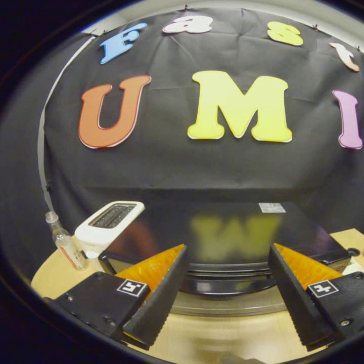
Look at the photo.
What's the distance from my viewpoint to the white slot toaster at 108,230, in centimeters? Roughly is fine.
31 centimeters.
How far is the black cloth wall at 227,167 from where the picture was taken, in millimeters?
489 millimeters.
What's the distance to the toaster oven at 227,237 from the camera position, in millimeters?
206 millimeters.
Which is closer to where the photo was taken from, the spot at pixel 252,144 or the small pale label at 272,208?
The small pale label at 272,208.
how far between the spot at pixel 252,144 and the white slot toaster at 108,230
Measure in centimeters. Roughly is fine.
48 centimeters.
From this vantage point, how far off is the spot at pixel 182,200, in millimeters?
518 millimeters.
